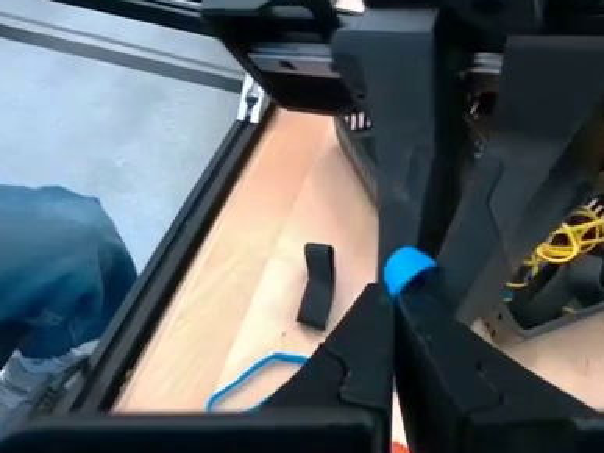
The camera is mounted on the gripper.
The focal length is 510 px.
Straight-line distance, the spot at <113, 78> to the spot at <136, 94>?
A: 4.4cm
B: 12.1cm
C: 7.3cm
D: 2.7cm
B
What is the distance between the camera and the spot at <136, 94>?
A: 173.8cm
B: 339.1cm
A
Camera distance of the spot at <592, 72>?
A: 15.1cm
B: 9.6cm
B
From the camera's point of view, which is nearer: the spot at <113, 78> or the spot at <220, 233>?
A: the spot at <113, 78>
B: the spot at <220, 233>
B
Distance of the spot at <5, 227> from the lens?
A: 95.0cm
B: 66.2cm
B
